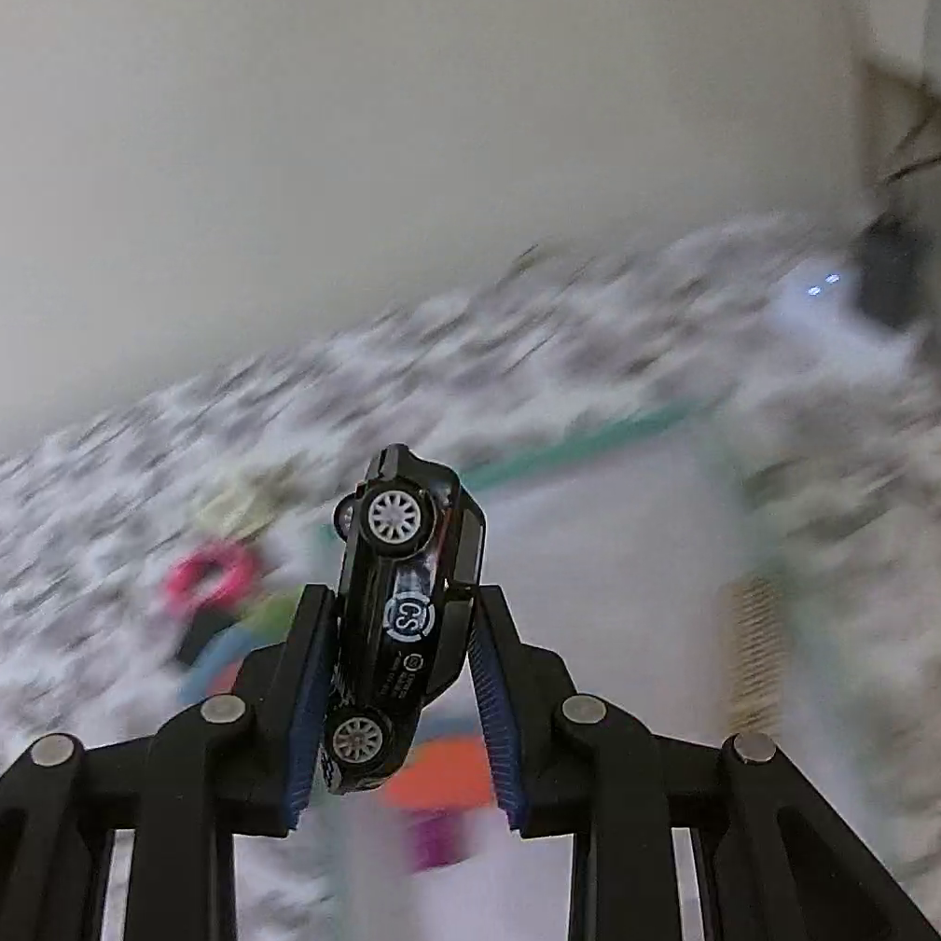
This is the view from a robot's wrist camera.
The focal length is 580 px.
So how far away from us is the black toy car in this picture? -> About 10.5 cm.
Looking at the picture, what's the actual width of the black toy car? -> 2.5 cm wide.
